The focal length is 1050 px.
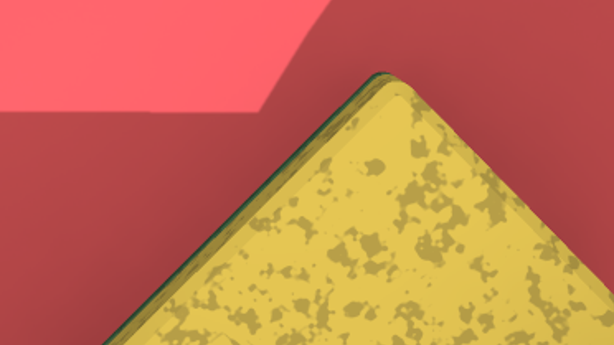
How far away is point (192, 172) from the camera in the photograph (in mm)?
184

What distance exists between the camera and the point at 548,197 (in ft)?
0.614

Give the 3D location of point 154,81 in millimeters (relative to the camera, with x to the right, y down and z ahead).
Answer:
(-26, -16, 181)

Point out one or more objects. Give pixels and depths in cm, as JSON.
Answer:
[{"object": "sponge", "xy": [339, 339], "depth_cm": 16.5}]

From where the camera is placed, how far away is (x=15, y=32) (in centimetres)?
17.9

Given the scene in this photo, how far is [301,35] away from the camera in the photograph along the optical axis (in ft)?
0.594

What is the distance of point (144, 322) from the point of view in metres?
0.166

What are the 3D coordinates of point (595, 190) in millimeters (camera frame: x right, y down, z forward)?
(51, 3, 187)

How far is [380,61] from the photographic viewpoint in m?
0.182

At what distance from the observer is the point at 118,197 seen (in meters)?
0.184

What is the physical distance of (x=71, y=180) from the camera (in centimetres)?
18.4
